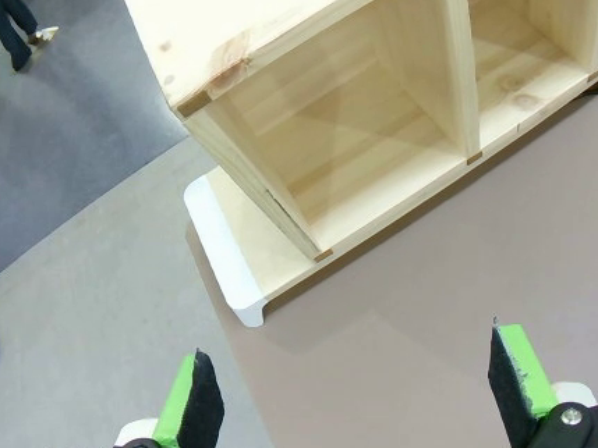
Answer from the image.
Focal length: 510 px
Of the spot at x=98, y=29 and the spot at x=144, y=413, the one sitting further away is the spot at x=98, y=29.
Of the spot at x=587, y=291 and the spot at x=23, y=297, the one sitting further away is the spot at x=23, y=297.
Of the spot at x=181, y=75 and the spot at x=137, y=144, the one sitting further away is the spot at x=137, y=144.
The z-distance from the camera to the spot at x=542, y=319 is 1.6 ft.
